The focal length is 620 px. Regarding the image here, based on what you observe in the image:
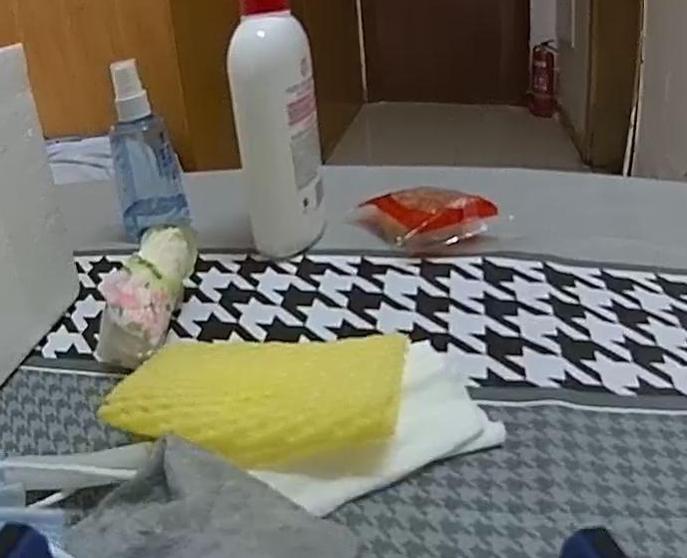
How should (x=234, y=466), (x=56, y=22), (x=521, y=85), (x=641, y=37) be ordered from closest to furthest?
(x=234, y=466)
(x=56, y=22)
(x=641, y=37)
(x=521, y=85)

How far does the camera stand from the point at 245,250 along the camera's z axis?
0.390 m

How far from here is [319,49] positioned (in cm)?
268.0

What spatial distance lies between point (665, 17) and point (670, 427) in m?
1.722

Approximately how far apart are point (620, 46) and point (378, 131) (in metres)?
1.369

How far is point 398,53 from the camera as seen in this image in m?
3.671

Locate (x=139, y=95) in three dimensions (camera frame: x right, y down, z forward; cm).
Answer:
(-13.3, -12.5, 37.8)

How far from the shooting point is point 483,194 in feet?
1.451

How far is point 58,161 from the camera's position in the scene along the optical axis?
1397 mm

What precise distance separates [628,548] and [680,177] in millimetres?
1577

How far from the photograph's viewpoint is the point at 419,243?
362 mm

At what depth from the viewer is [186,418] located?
21.8cm

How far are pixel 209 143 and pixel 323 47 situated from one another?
1.431 m

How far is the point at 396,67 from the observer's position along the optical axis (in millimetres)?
3717

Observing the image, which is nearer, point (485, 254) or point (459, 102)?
point (485, 254)

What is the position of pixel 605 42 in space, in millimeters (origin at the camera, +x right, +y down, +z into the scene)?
(1150, -1061, 2374)

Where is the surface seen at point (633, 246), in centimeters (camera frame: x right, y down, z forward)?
(18.8, -2.5, 36.5)

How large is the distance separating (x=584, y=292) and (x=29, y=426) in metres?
0.294

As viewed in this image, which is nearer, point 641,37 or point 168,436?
point 168,436

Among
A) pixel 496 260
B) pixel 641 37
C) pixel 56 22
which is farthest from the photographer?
pixel 641 37

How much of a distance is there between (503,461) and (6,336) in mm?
248

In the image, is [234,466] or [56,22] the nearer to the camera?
[234,466]

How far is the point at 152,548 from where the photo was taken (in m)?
0.165
